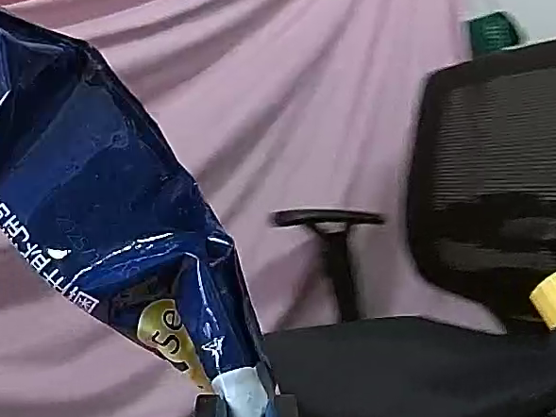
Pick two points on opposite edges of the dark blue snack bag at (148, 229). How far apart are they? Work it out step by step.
True size ≈ 3.7 cm
Edges: (64, 295), (199, 190)
Size in pixels = sqrt((199 - 64)^2 + (295 - 190)^2) = 171 px
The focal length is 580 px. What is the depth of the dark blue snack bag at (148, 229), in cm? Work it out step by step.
Depth = focal length * true size / size in pixels = 580 * 3.7 / 171 = 12.5 cm
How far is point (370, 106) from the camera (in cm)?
116.1
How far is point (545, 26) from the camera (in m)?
1.393
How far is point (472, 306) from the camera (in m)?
1.175
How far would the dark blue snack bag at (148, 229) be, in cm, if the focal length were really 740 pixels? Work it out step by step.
Depth = focal length * true size / size in pixels = 740 * 3.7 / 171 = 16.0 cm
